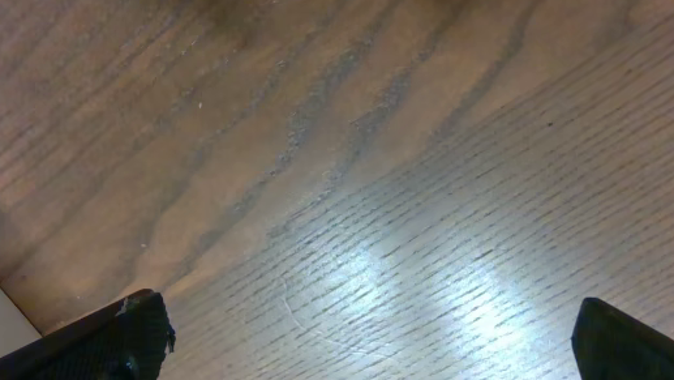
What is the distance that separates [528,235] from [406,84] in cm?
8.0

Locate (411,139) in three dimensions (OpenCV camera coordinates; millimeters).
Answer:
(29, -19, 160)

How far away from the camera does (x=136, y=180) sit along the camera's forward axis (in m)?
0.18

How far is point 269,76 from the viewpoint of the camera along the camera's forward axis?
0.516 feet

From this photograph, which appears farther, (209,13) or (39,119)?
(39,119)

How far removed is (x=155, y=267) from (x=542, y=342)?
0.581ft

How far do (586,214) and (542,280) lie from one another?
3.3cm

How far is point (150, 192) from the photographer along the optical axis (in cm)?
18.1

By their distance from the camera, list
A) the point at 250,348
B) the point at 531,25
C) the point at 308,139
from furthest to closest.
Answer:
the point at 250,348 → the point at 308,139 → the point at 531,25

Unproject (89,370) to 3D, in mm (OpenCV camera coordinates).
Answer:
(-42, 30, 75)

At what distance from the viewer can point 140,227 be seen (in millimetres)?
187

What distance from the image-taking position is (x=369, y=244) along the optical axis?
17.9cm

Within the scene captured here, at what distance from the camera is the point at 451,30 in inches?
5.66

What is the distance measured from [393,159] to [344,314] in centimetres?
7.6

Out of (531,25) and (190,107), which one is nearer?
(531,25)

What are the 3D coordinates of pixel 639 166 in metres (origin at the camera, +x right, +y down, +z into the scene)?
(0.116, -0.009, 0.154)

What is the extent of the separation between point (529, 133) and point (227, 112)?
0.378 feet

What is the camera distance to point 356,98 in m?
0.16

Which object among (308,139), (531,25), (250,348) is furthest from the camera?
(250,348)

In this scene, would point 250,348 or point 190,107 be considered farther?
point 250,348

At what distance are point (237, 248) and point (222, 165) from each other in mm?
38

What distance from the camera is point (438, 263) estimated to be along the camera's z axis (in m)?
0.18

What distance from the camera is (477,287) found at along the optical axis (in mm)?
181
